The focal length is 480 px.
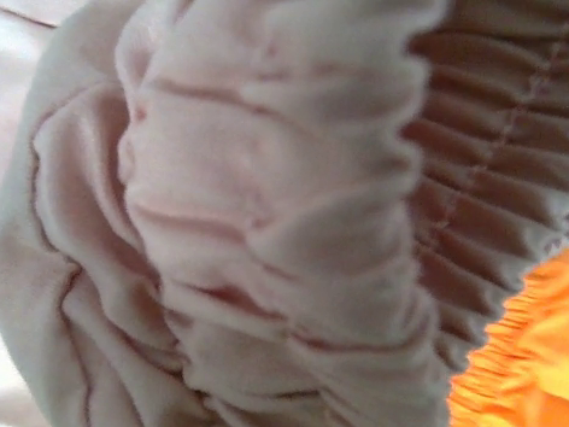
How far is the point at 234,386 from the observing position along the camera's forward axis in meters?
0.075

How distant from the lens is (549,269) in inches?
11.22

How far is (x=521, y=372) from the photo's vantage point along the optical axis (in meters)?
0.290

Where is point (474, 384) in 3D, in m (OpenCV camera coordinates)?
(0.117, 0.106, 0.295)

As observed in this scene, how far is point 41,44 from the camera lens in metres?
0.236

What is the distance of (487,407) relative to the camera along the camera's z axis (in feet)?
0.964

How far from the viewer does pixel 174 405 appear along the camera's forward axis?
74 millimetres

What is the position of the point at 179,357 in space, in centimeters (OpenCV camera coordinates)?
(-1.8, 2.5, 8.0)

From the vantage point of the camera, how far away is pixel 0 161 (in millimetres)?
237

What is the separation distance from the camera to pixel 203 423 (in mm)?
71

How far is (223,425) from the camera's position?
0.071 m
